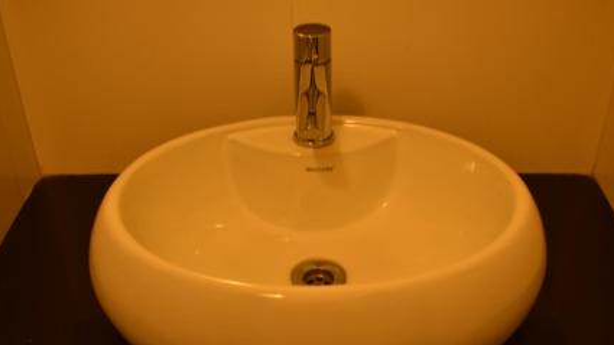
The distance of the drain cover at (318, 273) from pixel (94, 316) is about 1ft.
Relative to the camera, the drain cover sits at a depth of 4ft.
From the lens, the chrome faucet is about 4ft away.
